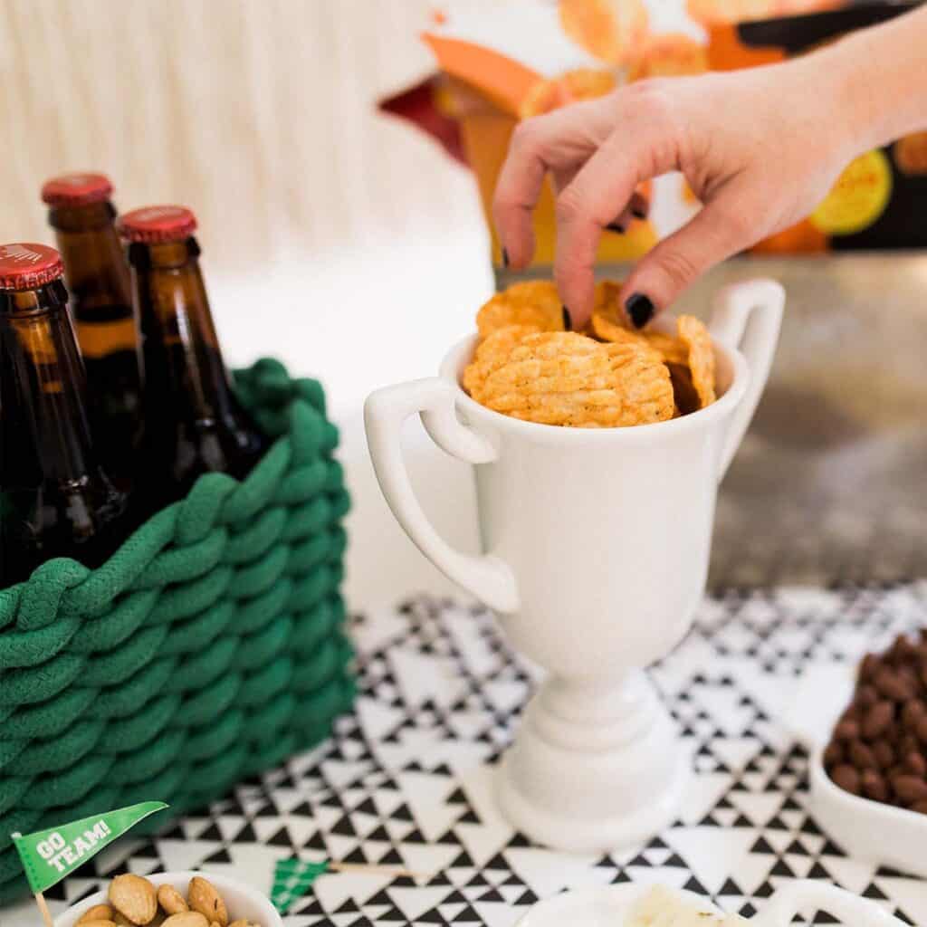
the pile of chips depth	21.1 inches
the pile of chips tip-to-tip length	3.1 inches
greater longest dimension the white ceramic trophy cup vs the red bottle cap at 157,224	the white ceramic trophy cup
the wooden toothpick at 377,870 range from camera	23.2 inches
